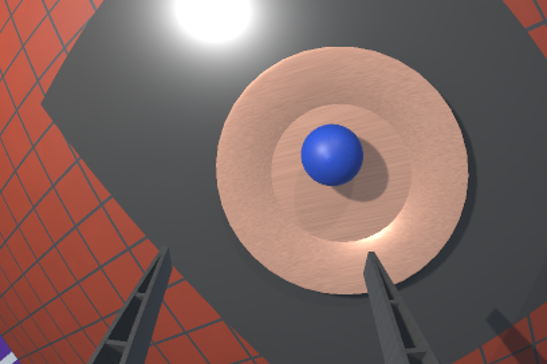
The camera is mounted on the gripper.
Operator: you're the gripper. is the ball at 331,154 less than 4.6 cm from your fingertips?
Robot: Nope
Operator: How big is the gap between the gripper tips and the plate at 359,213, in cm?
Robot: Approx. 13.9 cm
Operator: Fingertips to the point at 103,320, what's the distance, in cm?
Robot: Approx. 32.0 cm
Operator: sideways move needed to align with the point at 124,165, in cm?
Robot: Left: 12.9 cm
